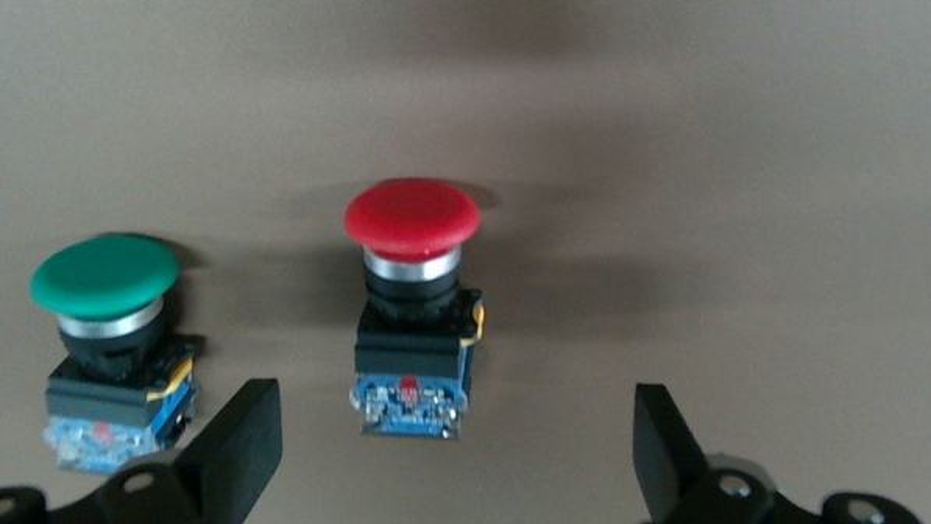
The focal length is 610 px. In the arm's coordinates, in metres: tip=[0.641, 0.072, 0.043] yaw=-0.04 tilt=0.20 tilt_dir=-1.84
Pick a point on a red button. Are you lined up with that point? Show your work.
Red button: pixel (407, 219)
Going straight down, the gripper lands at: (469, 359)
Error right in the image ~ -0.017 m
Error up in the image ~ 0.044 m
Image right, in the arm's axes = (cos(yaw), sin(yaw)) = (cos(-0.04), sin(-0.04)) = (0.999, -0.040)
Image up, in the arm's axes = (-sin(yaw), cos(yaw)) = (0.040, 0.999)
Move = error right * image right + error up * image up = -0.017 * (0.999, -0.040) + 0.044 * (0.040, 0.999) = (-0.015, 0.045) m
Goal = tip + move = (0.641, 0.072) + (-0.015, 0.045) = (0.626, 0.117) m
Distance to move = sqrt((-0.015)**2 + 0.045**2) = 0.047 m
Lined up (within 0.02 m)? 0.047 >= 0.02, so no
